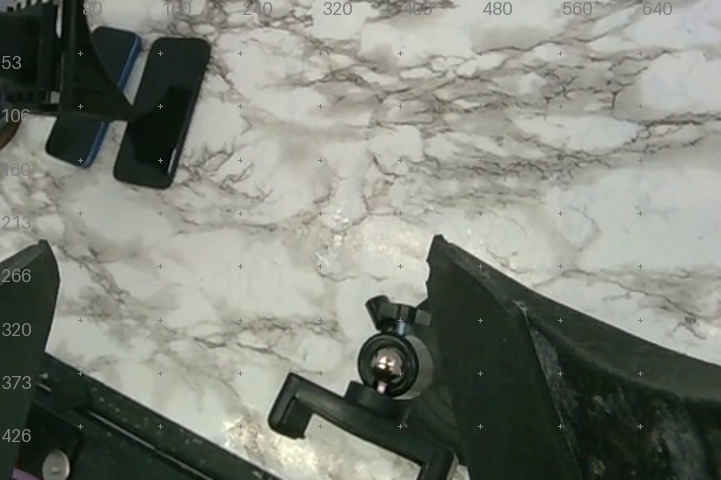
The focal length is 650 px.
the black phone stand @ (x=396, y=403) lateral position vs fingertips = right by 6 cm
